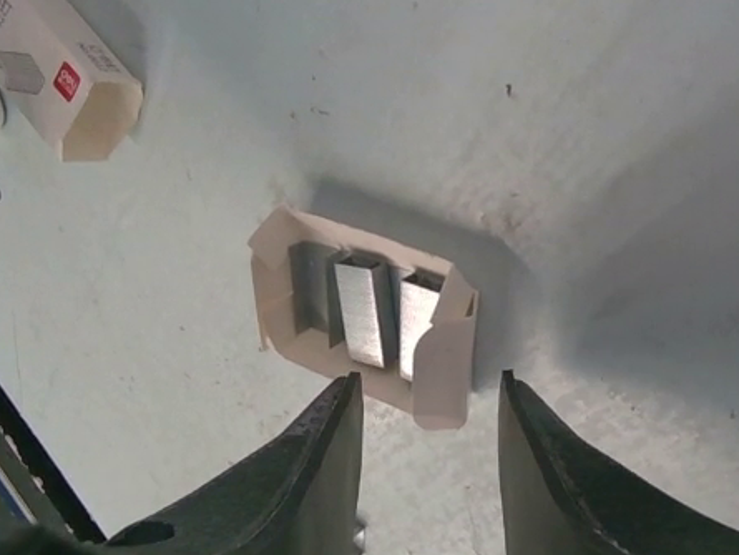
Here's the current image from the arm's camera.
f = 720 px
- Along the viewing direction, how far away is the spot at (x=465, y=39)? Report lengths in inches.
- Approx. 5.5 in.
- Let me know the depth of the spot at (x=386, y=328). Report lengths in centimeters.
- Approx. 17.6 cm.
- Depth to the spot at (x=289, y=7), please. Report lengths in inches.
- Approx. 6.6 in.
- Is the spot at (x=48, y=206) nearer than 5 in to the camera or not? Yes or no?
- No.
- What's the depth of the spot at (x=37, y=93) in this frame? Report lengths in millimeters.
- Approx. 213 mm.
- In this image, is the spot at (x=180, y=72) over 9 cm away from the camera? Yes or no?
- Yes.
